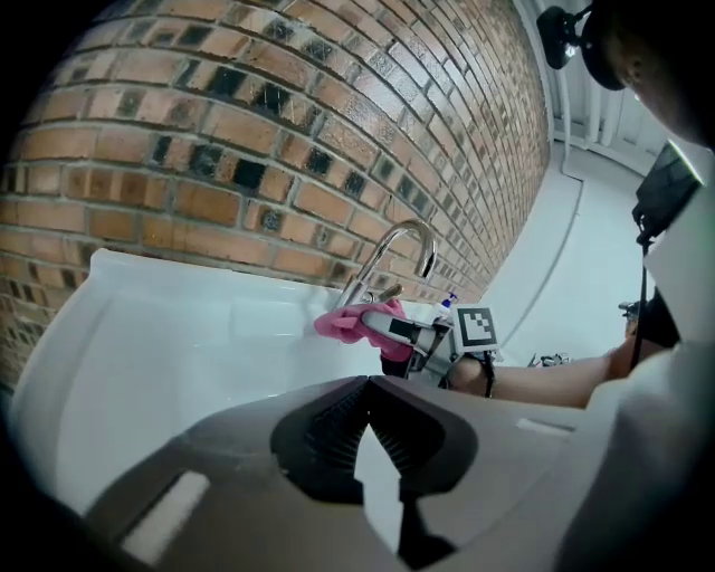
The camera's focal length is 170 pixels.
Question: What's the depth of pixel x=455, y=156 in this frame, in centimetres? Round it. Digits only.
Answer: 36

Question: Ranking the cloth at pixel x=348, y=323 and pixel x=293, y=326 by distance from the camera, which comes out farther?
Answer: pixel x=293, y=326

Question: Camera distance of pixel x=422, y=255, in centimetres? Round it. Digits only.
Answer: 22

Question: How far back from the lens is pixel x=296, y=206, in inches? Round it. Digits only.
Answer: 11

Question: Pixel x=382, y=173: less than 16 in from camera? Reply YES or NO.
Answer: YES

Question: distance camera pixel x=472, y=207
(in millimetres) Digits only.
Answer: 515

